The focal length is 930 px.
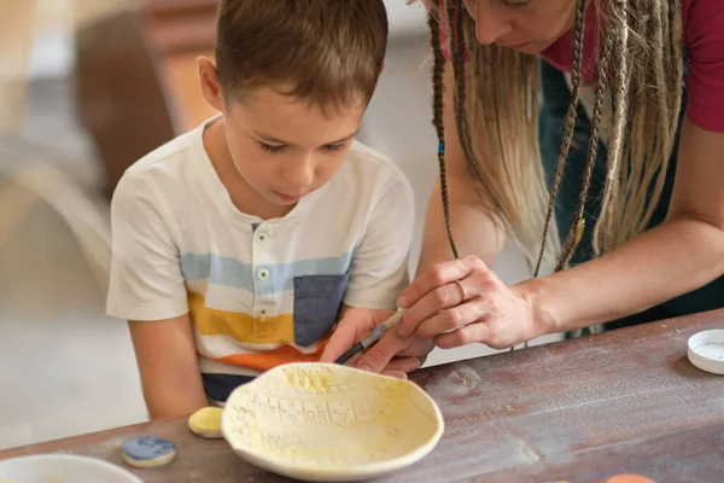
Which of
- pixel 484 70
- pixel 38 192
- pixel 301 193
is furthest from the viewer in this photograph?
pixel 38 192

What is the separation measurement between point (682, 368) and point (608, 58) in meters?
0.40

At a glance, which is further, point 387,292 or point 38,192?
point 38,192

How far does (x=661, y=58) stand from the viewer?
123cm

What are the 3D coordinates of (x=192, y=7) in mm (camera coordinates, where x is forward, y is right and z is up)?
(3729, -676, 931)

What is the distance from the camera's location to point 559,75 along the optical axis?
1.61 metres

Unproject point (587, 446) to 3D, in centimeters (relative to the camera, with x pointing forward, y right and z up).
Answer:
(92, 22, -20)

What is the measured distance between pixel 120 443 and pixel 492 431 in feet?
1.23

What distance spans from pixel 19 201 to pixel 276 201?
1968 millimetres

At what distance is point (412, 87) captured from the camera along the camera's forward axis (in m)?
3.99

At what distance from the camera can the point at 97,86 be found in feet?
10.0

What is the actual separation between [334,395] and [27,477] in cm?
31

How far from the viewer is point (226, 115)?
1178 millimetres

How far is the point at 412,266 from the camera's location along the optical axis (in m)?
2.65

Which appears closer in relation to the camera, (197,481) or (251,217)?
(197,481)

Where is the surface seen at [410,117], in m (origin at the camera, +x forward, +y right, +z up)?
(3.72, 0.19, 0.49)

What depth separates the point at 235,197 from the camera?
4.13ft

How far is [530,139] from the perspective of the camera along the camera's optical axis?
1479 millimetres

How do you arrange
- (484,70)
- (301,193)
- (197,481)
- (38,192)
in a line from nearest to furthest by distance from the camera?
(197,481) < (301,193) < (484,70) < (38,192)

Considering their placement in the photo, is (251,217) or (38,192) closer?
(251,217)

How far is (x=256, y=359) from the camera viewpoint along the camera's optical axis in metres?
1.30

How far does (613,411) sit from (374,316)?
1.19 ft

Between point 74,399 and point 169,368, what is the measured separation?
1089 millimetres
